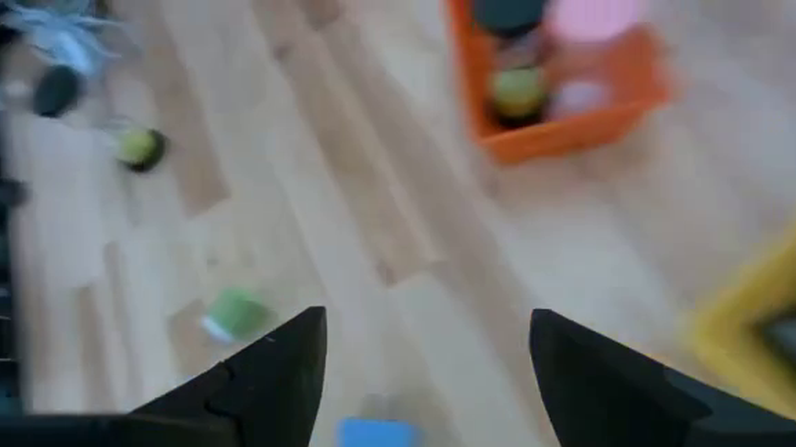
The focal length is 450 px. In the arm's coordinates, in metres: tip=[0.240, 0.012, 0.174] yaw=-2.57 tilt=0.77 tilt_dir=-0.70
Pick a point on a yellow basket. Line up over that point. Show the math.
Yellow basket: at (777, 283)
Where the gripper would land: (487, 387)
Gap right in the picture ≈ 0.151 m
Gap up in the picture ≈ 0.046 m
Picture right, in the arm's axes = (cos(yaw), sin(yaw)) = (cos(-2.57), sin(-2.57)) = (-0.841, -0.541)
Picture up, in the arm's axes = (-sin(yaw), cos(yaw)) = (0.541, -0.841)
Move = gap right * picture right + gap up * picture up = 0.151 * (-0.841, -0.541) + 0.046 * (0.541, -0.841) = (-0.102, -0.120) m
Target = tip + move = (0.240, 0.012) + (-0.102, -0.120) = (0.138, -0.108) m
Length of the move = sqrt((-0.102)^2 + (-0.120)^2) = 0.157 m
Lined up to begin with (within 0.02 m)? 0.157 >= 0.02, so no
